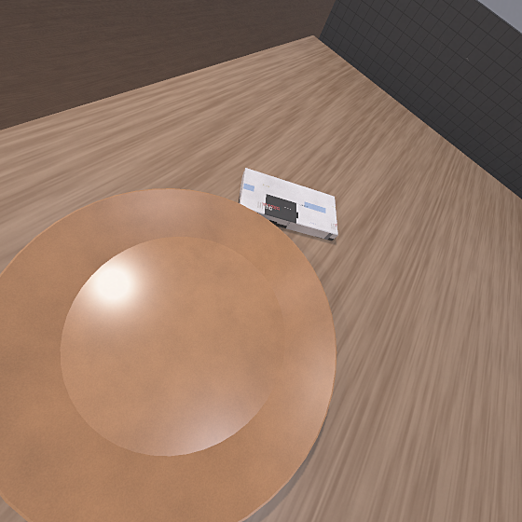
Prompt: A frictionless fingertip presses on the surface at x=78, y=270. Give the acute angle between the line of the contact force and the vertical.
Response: 31°

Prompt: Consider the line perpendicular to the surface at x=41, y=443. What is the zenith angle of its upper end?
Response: 32°

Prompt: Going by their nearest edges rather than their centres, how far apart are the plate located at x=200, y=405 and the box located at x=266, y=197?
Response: 13 millimetres

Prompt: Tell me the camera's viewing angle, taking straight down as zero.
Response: 34°

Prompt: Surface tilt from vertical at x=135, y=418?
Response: 90°

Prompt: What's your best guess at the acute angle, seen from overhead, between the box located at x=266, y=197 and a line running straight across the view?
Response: 4°

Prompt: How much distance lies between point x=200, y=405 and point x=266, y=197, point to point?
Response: 196 millimetres

